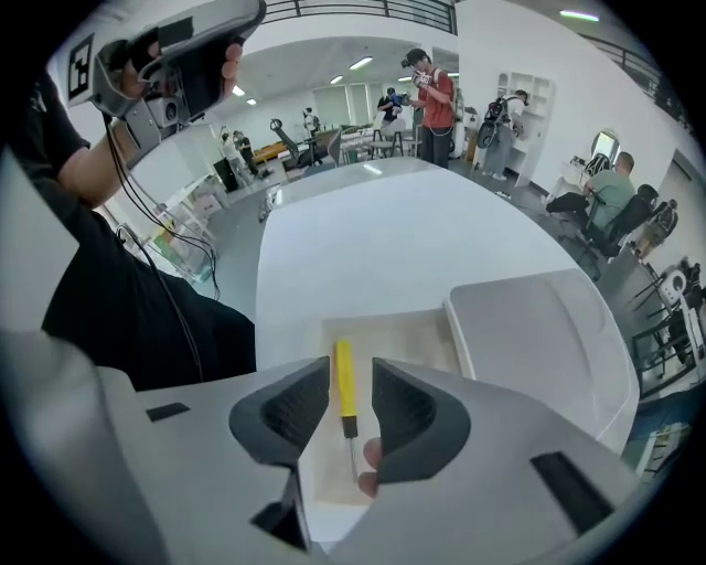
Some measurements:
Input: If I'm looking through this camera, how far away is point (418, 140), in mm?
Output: 2021
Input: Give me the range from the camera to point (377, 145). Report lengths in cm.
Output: 187.6
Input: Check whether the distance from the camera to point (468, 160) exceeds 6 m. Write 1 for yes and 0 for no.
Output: 0
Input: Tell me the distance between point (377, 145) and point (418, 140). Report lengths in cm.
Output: 75.4
